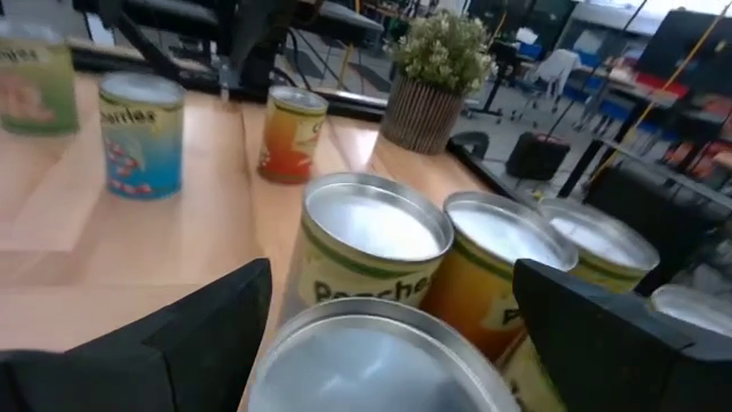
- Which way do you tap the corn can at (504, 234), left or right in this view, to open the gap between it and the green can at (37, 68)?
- Right
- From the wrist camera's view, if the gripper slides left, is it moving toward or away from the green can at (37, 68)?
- Toward
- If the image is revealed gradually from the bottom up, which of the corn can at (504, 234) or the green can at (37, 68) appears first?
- The corn can
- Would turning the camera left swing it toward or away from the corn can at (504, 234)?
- Away from
